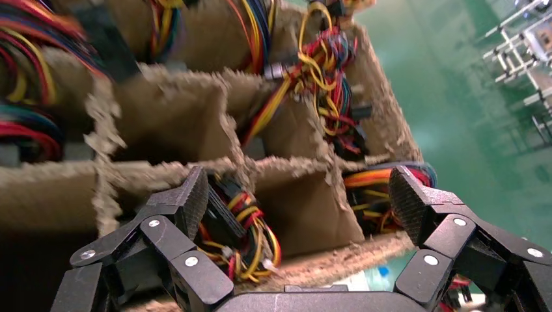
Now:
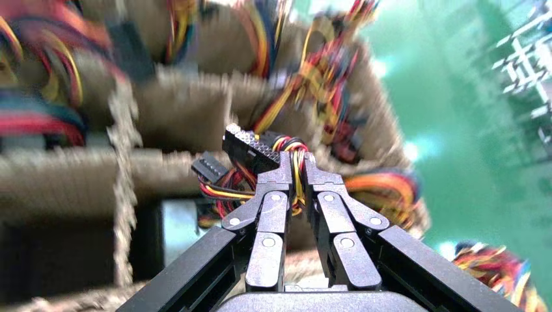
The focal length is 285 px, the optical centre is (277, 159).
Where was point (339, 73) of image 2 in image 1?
[340, 60]
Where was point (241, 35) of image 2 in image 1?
[231, 26]
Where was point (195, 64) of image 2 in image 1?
[183, 60]
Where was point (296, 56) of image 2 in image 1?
[291, 48]
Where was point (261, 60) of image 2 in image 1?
[254, 50]
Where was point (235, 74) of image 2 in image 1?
[227, 71]
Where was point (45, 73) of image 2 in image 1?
[7, 74]
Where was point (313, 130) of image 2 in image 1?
[315, 125]
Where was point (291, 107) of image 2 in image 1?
[291, 99]
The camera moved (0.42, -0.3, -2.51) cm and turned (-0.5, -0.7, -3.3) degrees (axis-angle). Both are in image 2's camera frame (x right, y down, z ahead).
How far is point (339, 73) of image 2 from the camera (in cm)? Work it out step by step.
Match in image 1: (340, 60)
Lens distortion: small
Corrected for the turn = (340, 60) rotated by (0.5, 0.7, 3.3) degrees = (350, 61)
Parallax in y = 61 − 73 = -12 px
Pixels from centre = 61 − 159 = -98 px
Depth = (focal length × move down − pixels from centre × move ahead) / parallax = (285 × (-0.3) − (-98) × (-2.51)) / (-12) = (-85.5 − 245.98) / (-12) = -331.48 / (-12) = 27.6 cm
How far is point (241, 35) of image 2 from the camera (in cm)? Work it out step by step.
Match in image 1: (231, 26)
Lens distortion: small
Corrected for the turn = (231, 26) rotated by (0.5, 0.7, 3.3) degrees = (242, 21)
Parallax in y = 21 − 35 = -14 px
Pixels from centre = 21 − 159 = -138 px
Depth = (focal length × move down − pixels from centre × move ahead) / parallax = (285 × (-0.3) − (-138) × (-2.51)) / (-14) = (-85.5 − 346.38) / (-14) = -431.88 / (-14) = 30.8 cm
